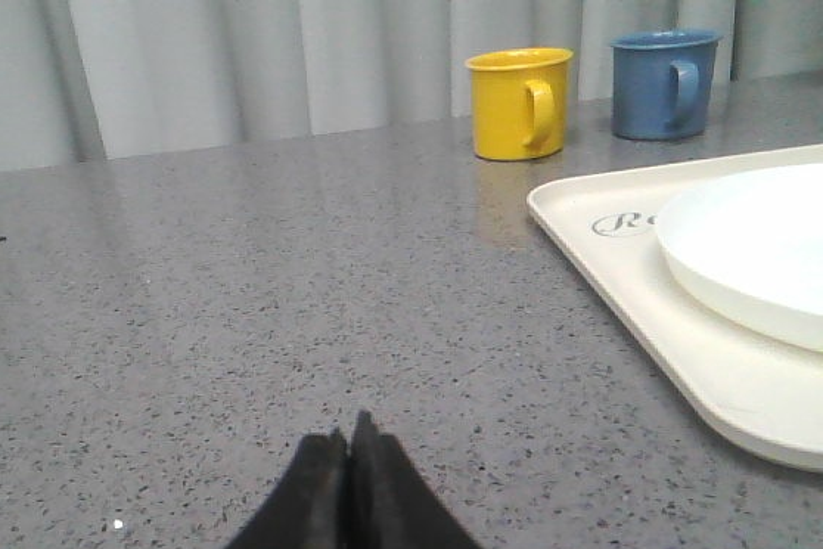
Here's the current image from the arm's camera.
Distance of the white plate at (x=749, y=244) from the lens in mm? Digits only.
354

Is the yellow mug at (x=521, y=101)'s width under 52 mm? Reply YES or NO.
NO.

